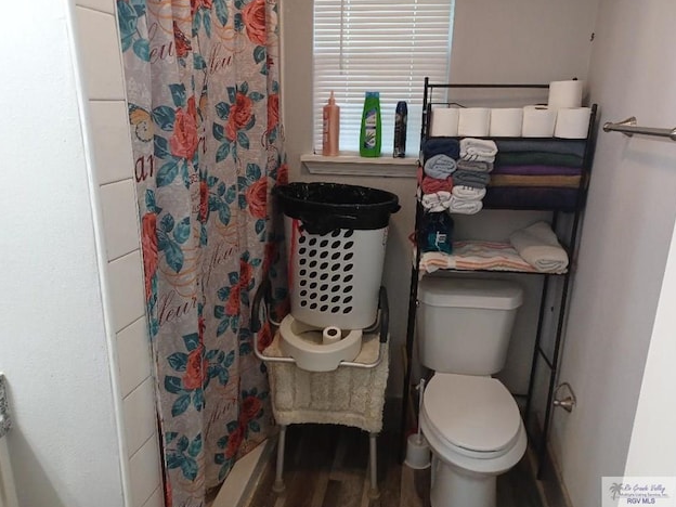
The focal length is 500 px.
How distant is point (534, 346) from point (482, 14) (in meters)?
1.36

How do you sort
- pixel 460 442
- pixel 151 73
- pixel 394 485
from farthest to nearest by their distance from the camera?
1. pixel 394 485
2. pixel 460 442
3. pixel 151 73

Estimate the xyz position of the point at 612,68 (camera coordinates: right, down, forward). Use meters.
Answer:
(0.86, -0.58, 1.58)

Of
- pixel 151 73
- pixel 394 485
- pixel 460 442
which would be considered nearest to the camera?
pixel 151 73

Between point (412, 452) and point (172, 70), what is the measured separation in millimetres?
1646

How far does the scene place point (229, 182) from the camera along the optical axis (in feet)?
5.31

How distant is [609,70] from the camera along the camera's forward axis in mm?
1607

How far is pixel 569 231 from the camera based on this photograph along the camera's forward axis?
190 cm

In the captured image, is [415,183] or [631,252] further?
[415,183]

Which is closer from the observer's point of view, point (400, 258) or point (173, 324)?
point (173, 324)

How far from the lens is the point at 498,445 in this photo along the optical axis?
155 cm

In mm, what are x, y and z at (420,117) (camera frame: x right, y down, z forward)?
(338, -555, 2050)

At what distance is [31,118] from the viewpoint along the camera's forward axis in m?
0.82

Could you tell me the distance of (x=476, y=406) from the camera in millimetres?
1742

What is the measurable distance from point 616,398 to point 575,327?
1.43 ft

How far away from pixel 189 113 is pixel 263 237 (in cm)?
69

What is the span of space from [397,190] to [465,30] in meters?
0.65

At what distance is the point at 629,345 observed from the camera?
1282mm

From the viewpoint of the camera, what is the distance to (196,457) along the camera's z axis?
1381mm

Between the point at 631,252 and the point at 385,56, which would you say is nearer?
the point at 631,252

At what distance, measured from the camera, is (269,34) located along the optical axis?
1.81 m

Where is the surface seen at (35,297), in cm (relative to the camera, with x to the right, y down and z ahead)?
(-55, 8, 91)

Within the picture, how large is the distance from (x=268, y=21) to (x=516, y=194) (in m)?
1.07
